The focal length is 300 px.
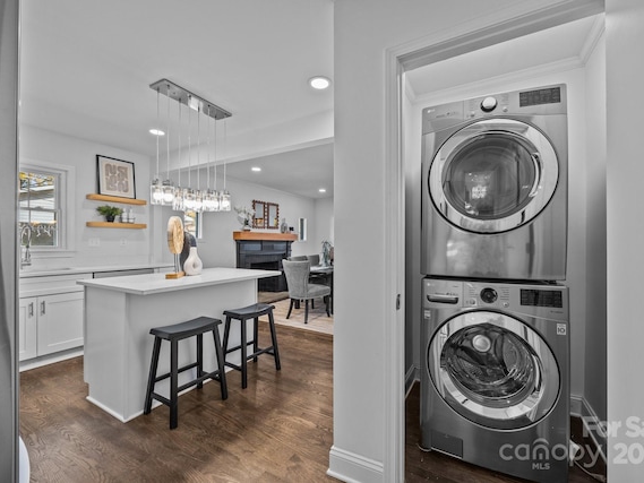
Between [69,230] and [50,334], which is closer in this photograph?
[50,334]

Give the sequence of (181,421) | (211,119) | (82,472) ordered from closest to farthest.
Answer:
(82,472) → (181,421) → (211,119)

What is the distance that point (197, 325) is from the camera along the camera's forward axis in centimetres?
219

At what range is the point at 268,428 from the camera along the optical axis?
190cm

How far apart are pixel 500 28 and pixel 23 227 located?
4.56 meters

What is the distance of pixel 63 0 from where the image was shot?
1619 millimetres

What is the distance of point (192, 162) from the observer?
404cm

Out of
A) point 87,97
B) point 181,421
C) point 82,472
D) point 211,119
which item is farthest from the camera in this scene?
point 211,119

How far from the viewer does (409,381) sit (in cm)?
239

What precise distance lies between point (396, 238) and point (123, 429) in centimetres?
205

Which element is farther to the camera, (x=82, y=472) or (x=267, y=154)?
(x=267, y=154)

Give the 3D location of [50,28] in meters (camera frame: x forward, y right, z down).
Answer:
(1.82, -1.57, -1.24)

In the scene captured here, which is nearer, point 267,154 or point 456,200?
point 456,200

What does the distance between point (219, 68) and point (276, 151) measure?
1.16 metres

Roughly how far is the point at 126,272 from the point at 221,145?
76.2 inches

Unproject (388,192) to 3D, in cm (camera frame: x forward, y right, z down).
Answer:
(134, 31, -22)

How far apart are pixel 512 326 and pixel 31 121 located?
4625 mm

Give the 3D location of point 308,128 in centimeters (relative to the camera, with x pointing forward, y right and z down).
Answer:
(307, -13, -116)

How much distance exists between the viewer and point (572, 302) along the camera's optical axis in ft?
6.15

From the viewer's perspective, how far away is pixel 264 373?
2.71 m

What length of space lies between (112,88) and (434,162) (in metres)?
2.63

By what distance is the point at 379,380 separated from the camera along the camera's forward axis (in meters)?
1.36

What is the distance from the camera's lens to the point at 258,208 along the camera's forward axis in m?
6.31
